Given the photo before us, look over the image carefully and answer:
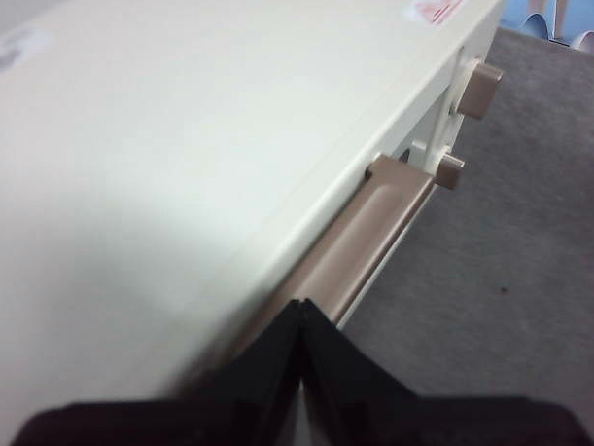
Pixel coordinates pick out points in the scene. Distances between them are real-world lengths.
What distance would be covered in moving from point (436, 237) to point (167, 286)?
298 mm

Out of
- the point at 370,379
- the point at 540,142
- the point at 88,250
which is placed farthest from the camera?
the point at 540,142

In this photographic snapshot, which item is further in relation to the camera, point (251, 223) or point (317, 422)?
point (251, 223)

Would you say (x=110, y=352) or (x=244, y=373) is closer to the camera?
(x=244, y=373)

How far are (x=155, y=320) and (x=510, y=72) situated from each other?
0.522 m

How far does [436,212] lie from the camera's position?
16.15 inches

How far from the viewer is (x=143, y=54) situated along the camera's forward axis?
8.62 inches

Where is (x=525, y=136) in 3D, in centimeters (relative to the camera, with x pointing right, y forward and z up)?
(23.8, 46.1, 9.0)

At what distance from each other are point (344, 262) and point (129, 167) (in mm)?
94

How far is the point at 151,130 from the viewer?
19.1 centimetres

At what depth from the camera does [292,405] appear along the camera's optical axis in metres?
0.107

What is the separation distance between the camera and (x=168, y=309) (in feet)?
0.481

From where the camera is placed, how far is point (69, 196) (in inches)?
6.80

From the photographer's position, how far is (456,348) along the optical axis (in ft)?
1.109

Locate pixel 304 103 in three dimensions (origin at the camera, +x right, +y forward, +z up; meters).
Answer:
(0.004, 0.199, 0.054)

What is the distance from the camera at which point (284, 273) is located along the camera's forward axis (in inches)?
6.55

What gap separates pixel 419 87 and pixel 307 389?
0.497 feet
